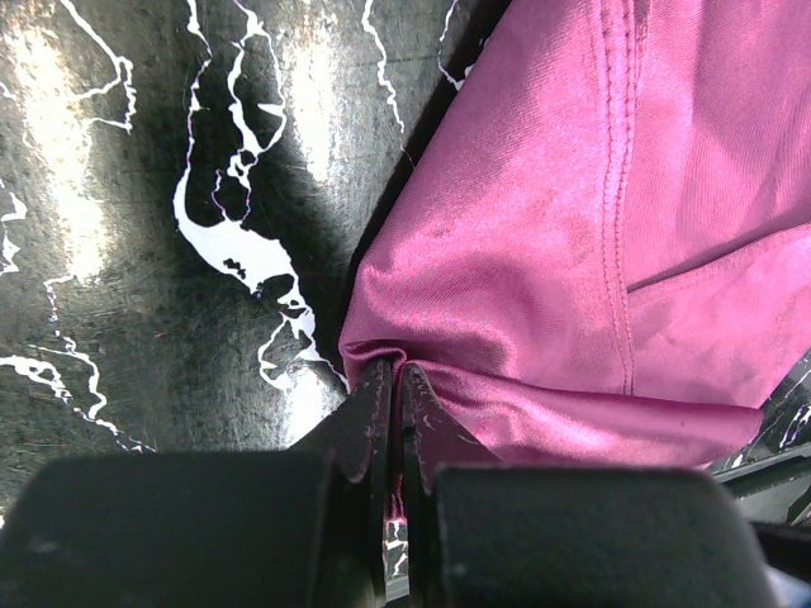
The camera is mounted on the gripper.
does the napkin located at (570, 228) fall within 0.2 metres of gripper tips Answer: Yes
